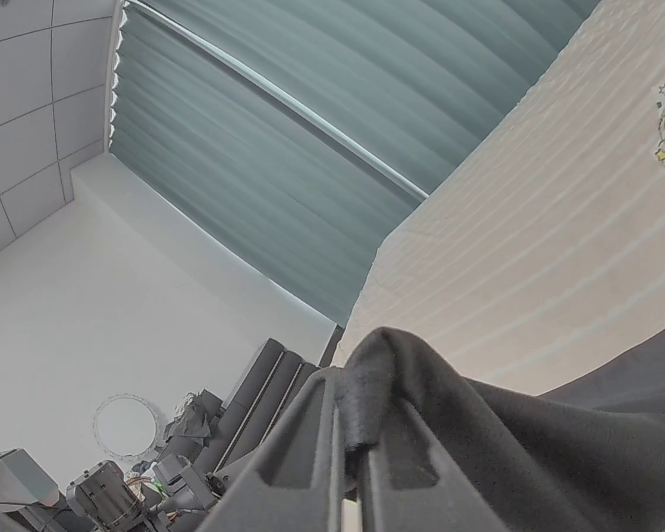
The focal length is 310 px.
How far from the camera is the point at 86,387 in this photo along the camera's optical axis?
198.2cm

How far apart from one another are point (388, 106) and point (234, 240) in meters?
1.78

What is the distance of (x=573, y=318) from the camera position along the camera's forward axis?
0.37 meters

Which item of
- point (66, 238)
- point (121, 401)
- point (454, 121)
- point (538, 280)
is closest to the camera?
point (538, 280)

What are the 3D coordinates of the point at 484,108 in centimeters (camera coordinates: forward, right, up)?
(131.3, 77.1, 76.7)

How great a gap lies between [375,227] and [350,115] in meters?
0.76

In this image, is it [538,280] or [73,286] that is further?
[73,286]

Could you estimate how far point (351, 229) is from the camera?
213.4 centimetres

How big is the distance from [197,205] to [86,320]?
1.37m

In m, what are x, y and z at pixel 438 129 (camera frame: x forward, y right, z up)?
(1.471, 0.567, 0.709)

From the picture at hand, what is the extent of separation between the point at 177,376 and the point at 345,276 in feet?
5.22

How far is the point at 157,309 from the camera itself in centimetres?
248.0

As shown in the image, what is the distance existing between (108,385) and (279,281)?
1675 millimetres

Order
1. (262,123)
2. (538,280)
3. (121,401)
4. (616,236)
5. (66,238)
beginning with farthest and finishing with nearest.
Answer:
1. (66,238)
2. (121,401)
3. (262,123)
4. (538,280)
5. (616,236)

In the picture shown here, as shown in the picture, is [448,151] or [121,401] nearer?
[448,151]

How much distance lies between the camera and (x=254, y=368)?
2.41 meters

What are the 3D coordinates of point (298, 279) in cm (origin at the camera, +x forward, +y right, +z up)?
(270.4, -29.7, -12.0)

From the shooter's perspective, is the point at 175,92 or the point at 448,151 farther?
the point at 175,92

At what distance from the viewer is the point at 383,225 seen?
201.0 centimetres

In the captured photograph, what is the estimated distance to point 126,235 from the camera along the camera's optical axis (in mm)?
2469

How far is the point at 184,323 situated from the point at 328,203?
5.334 feet

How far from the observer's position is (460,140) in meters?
1.47

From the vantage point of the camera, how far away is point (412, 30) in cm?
117.9
